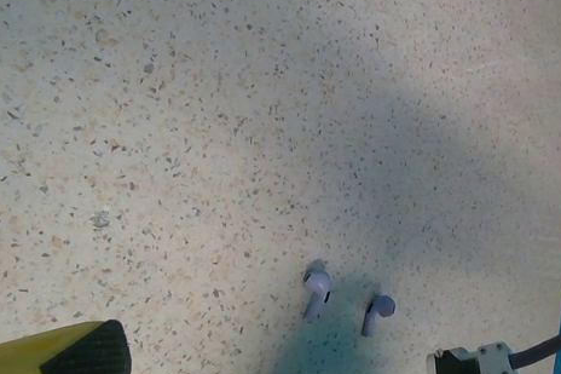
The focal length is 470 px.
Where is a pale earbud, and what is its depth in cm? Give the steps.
Position in the image: (382, 305)
Endpoints: (362, 326), (390, 298)
Apparent size = √((390 − 362)² + (326 − 298)²) = 40 px
True size ≈ 2.9 cm
Distance = focal length × true size / apparent size = 470 × 2.9 / 40 = 34.1 cm
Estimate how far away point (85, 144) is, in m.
0.198
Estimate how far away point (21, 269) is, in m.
0.183
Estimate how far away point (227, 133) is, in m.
0.249
